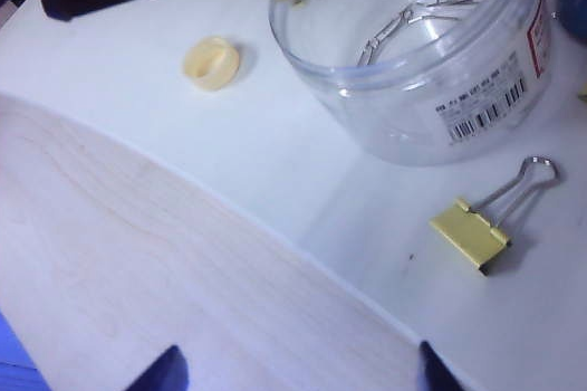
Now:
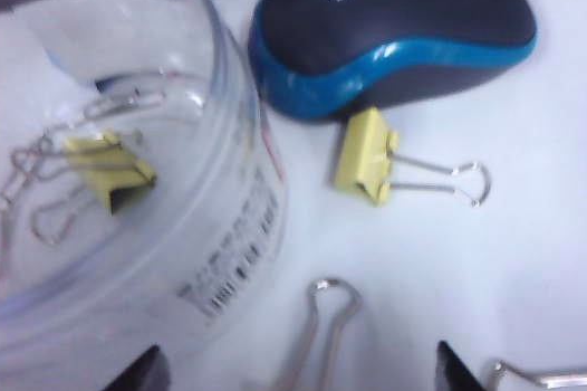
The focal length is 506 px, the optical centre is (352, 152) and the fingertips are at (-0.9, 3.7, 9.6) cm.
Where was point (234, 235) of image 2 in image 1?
[481, 89]
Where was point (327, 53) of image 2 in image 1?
out of view
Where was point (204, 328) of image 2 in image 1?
[447, 145]
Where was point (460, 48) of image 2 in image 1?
out of view
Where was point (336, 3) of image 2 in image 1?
out of view
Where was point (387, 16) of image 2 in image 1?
out of view
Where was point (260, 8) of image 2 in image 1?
out of view
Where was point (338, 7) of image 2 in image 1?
out of view
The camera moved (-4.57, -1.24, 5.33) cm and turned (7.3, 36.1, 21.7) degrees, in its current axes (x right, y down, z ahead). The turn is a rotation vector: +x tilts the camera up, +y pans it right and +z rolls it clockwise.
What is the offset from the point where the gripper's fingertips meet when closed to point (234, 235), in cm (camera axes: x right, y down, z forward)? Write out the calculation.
In image 1: (481, 89)
Lens distortion: small
With the camera's turn undone = (481, 89) rotated by (-7.3, -36.1, -21.7) degrees = (135, 171)
Shift in x = 135 - 234 = -99 px
Pixels from centre = 135 - 352 = -217 px
Depth = (focal length * move right - pixels from centre * move ahead) / shift = (506 * (-4.57) - (-217) * 5.33) / (-99) = (-2312.42 - (-1156.61)) / (-99) = -1155.81 / (-99) = 11.7 cm
Right of the camera = (x - centre x) * depth / focal length = (234 - 352) * 11.7 / 506 = -2.7 cm
Down from the camera = (y - centre y) * depth / focal length = (235 - 152) * 11.7 / 506 = 1.9 cm
Offset = (right, down, depth) - fingertips = (-2.7, 1.9, 11.7) - (-0.9, 3.7, 9.6) = (-1.8, -1.8, 2.1) cm
Is that point where the fingertips would close? no
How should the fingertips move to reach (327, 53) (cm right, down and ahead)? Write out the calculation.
In image 1: out of view, so can't triangulate
Estimated depth ≈ 14.9 cm
Right of the camera = (x - centre x) * depth / focal length = (327 - 352) * 14.9 / 506 = -0.7 cm
Down from the camera = (y - centre y) * depth / focal length = (53 - 152) * 14.9 / 506 = -2.9 cm
Offset = (right, down, depth) - fingertips = (-0.7, -2.9, 14.9) - (-0.9, 3.7, 9.6) = (0.2, -6.6, 5.3) cm
Is that point where the fingertips would close? no
